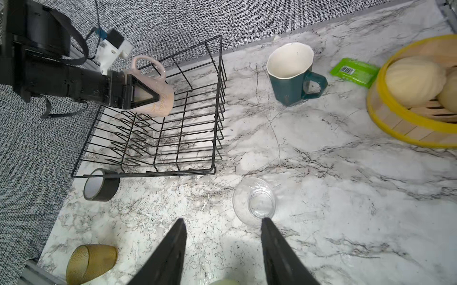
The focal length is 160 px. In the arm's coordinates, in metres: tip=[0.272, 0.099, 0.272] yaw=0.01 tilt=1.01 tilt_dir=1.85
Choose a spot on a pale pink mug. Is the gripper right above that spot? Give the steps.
Pale pink mug: pixel (163, 96)
Spot straight below the gripper: (274, 230)
Offset right in the image ≈ -0.202 m
Offset up in the image ≈ 0.257 m
Image right, in the arm's axes = (cos(yaw), sin(yaw)) = (cos(0.01), sin(0.01)) = (1.000, 0.010)
Image up, in the arm's axes = (-sin(yaw), cos(yaw)) = (-0.010, 1.000)
Move = offset right × image right + offset up × image up = -0.202 × (1.000, 0.010) + 0.257 × (-0.010, 1.000) = (-0.205, 0.255) m
Goal = tip + move = (0.272, 0.099) + (-0.205, 0.255) = (0.067, 0.354) m
Distance to move = √((-0.205)² + 0.255²) = 0.327 m
Lined up (within 0.02 m)? 0.327 ≥ 0.02, so no
